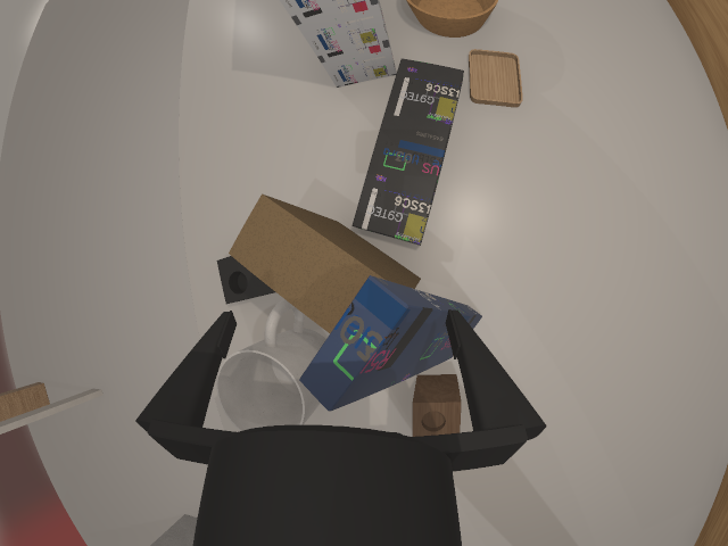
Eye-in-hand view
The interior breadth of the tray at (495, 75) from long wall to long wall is 5.3 cm.
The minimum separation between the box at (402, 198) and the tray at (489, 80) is 0.8 cm.
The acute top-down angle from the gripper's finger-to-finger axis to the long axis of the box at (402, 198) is 73°.
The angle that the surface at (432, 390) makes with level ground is 90°.
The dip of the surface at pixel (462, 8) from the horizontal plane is 0°.
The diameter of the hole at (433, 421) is 2.1 cm.
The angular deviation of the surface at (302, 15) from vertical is 0°.
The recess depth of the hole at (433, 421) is 0.7 cm.
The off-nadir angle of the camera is 12°.
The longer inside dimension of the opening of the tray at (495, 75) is 6.4 cm.
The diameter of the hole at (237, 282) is 2.5 cm.
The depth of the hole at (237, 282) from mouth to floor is 1.9 cm.
